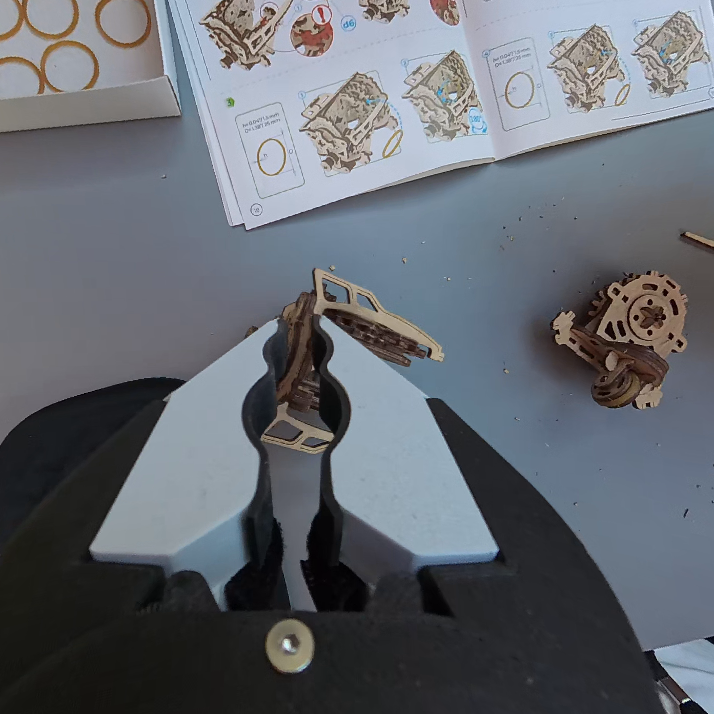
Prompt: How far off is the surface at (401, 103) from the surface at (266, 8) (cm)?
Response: Roughly 8.5 cm

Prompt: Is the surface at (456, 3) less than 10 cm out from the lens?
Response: No

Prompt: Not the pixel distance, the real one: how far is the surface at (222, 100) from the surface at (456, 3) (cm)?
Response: Roughly 14.1 cm

